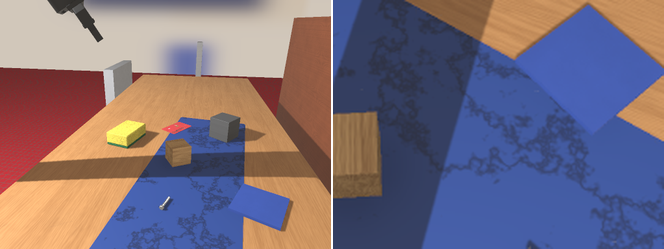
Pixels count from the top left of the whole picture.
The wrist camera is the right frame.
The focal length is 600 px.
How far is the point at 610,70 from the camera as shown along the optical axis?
50.2 cm

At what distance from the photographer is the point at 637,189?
0.462 meters

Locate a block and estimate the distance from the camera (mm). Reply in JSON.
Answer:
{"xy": [345, 156], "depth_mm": 398}

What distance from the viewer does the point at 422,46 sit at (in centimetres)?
49.9

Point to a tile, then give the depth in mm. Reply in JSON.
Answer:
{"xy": [590, 68], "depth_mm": 500}

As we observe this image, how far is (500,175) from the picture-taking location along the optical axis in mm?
455
